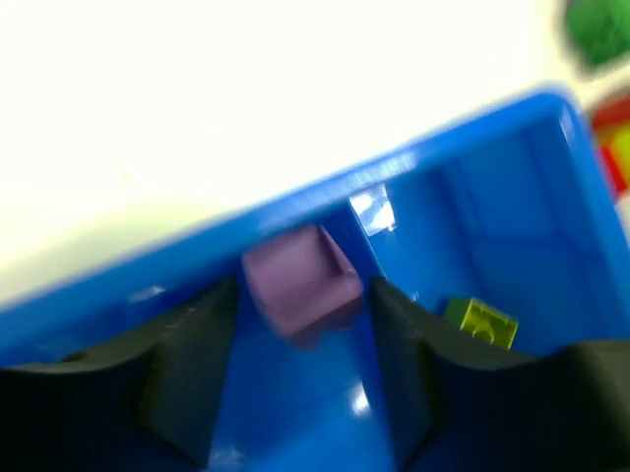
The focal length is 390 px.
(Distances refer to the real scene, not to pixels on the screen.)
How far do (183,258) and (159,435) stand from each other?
44mm

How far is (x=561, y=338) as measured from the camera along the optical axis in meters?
0.181

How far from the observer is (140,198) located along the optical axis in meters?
0.181

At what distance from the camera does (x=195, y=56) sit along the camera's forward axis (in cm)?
18.9

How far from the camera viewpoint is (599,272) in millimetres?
149

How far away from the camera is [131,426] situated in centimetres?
6.8

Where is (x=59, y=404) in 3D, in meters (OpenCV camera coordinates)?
(-0.034, 0.022, 0.050)

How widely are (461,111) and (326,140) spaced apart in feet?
0.279

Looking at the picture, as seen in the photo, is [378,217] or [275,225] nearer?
[275,225]

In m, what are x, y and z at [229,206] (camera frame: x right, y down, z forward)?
(-0.044, -0.015, 0.191)

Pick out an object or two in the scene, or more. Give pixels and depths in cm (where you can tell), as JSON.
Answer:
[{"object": "yellow-green lego", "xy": [481, 323], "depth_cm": 19.6}, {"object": "purple lego", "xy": [300, 280]}]

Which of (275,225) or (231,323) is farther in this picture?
(231,323)

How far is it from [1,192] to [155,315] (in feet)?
0.279

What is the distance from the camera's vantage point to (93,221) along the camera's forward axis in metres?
0.175

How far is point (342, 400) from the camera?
0.645ft

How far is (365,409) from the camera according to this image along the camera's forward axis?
0.200 metres

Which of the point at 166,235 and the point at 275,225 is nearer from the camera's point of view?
the point at 275,225

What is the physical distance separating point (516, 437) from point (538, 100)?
12.7 cm
